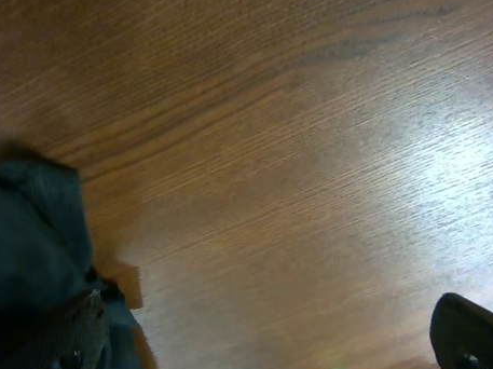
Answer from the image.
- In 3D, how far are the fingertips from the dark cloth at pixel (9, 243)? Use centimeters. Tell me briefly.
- 22.6 centimeters in a straight line.
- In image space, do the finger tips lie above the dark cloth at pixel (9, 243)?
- No.
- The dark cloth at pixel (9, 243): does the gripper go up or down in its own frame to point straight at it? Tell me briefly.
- The gripper should go down.
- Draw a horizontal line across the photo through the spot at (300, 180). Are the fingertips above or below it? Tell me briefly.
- In the photo, the fingertips are below the spot at (300, 180).
